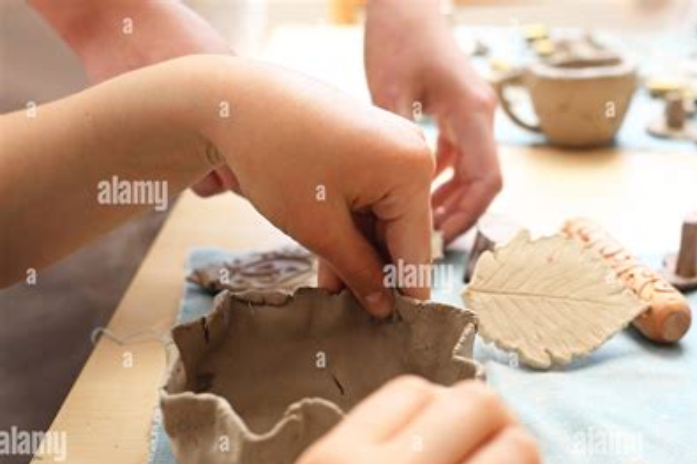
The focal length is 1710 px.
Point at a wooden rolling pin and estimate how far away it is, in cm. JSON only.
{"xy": [639, 281], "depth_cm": 86.8}
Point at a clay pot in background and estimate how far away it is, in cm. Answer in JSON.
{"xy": [574, 99], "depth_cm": 113.2}
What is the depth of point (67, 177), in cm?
75.7
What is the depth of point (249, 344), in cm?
78.1
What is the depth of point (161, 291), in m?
0.920
